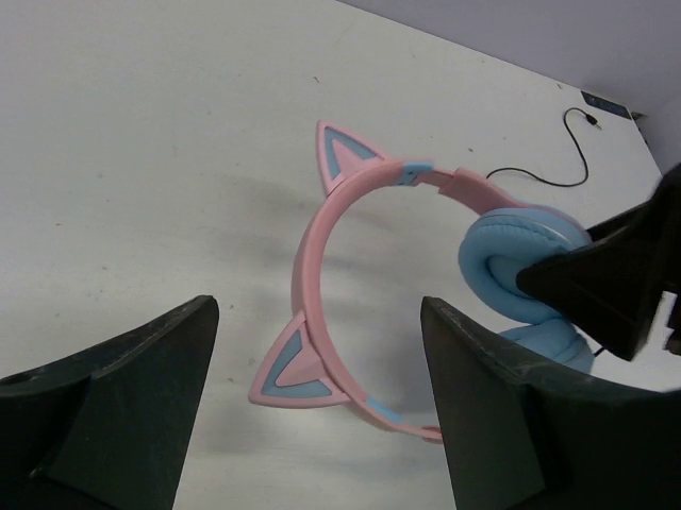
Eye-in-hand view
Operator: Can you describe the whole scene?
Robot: Pink and light blue headphones with cat ears lie on a pale tabletop, with a black cable behind them. Two dark gripper fingers reach in from the bottom of the view, and another dark, angular device at the right is touching or holding a padded ear cushion.
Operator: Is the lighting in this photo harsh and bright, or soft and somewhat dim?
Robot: The lighting is soft and somewhat dim, with only faint shadows on the surface.
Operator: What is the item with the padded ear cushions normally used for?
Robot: It is normally worn over the ears to listen to audio.
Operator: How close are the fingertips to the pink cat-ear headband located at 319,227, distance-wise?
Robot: Estimated at 9.1 cm.
